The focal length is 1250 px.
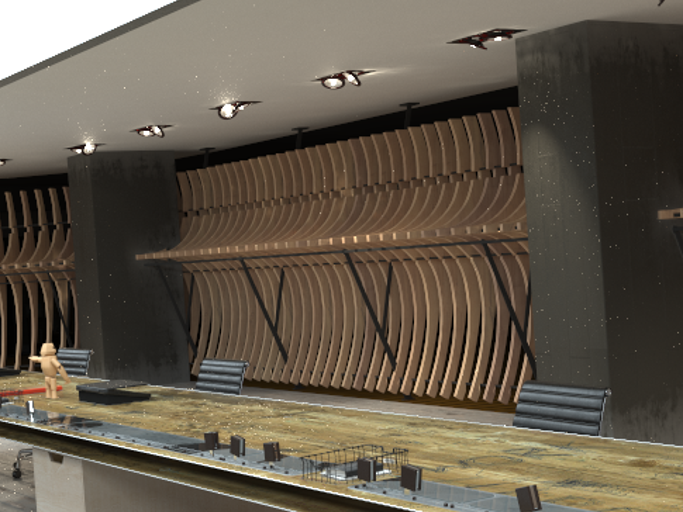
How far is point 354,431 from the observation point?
478 centimetres

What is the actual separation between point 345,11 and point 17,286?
10.2 meters

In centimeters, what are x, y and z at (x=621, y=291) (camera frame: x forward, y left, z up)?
(817, -177, -23)

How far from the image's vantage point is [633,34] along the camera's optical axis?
832cm

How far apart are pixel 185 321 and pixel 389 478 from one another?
37.0 ft

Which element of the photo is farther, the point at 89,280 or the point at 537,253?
the point at 89,280

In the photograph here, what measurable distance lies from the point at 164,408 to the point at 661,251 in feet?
12.9

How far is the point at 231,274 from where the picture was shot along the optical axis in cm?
1413

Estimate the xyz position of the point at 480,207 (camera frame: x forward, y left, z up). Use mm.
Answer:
(10672, -1157, 405)

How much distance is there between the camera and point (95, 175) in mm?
14198

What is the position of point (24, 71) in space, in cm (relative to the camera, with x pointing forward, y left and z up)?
(667, 172, 101)

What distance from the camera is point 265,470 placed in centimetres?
400

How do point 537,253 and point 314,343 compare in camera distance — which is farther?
point 314,343

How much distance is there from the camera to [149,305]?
47.7 feet

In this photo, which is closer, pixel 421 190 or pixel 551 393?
pixel 551 393

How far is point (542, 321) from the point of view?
8518 millimetres

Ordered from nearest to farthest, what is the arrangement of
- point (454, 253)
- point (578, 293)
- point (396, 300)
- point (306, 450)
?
point (306, 450), point (578, 293), point (454, 253), point (396, 300)

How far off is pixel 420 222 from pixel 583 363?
3259 millimetres

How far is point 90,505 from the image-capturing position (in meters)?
5.31

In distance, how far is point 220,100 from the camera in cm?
1055

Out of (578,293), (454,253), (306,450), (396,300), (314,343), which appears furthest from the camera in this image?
(314,343)

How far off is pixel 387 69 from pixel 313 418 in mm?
4838

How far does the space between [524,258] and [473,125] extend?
4.20 ft
